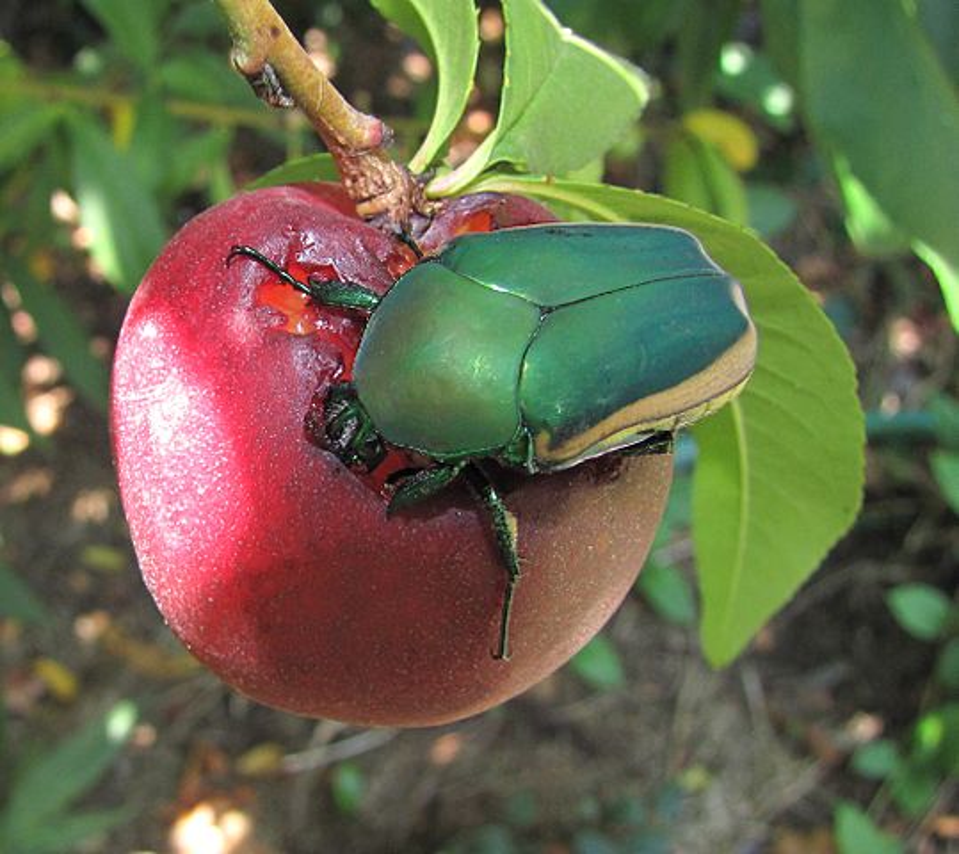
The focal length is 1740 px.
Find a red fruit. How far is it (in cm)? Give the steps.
Location: (310, 516)
Endpoints: (145, 281), (523, 687)
Span in pixels = sqrt((523 - 145)^2 + (687 - 281)^2) = 555 px
Physical span ≈ 4.3 cm
Depth = focal length * physical span / span in pixels = 1740 * 4.3 / 555 = 13.5 cm
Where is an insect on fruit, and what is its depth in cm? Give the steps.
Location: (534, 356)
Endpoints: (324, 406), (748, 314)
Span in pixels = sqrt((748 - 324)^2 + (406 - 314)^2) = 434 px
Physical span ≈ 3.3 cm
Depth = focal length * physical span / span in pixels = 1740 * 3.3 / 434 = 13.2 cm
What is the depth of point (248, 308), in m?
0.132
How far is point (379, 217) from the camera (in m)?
0.140
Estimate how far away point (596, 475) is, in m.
0.137
